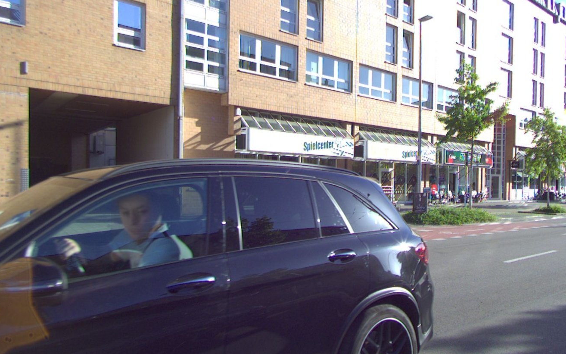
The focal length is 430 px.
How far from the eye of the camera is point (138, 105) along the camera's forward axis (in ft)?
61.8

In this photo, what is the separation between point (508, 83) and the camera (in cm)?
3811

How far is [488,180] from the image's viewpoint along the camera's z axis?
3531 cm

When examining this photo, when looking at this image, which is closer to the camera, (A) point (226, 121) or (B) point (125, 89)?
(B) point (125, 89)

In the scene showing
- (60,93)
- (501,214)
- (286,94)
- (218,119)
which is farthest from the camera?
(501,214)

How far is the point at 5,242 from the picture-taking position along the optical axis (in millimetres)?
2768

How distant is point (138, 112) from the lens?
20.9m

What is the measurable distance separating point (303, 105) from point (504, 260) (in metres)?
14.6

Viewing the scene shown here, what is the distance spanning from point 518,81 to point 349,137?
21608 mm

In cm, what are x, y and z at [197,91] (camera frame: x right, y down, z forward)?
(-370, -356, 1894)

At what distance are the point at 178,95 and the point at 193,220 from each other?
16.0 meters

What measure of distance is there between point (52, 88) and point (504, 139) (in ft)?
112

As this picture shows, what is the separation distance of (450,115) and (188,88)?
43.1 ft

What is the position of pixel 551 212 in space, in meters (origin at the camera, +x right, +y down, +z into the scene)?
(16.21, 2.04, 24.73)

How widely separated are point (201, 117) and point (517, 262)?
46.8 feet

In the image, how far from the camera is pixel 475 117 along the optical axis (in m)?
19.0

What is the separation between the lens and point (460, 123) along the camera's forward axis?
20268 mm

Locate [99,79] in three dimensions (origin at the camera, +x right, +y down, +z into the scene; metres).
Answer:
(-6.59, -3.37, 16.04)

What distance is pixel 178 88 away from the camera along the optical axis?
1773 cm

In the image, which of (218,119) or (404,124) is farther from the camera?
(404,124)

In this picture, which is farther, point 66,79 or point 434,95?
point 434,95

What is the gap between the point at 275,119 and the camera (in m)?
20.8

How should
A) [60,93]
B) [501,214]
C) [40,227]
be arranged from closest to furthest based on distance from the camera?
[40,227]
[60,93]
[501,214]
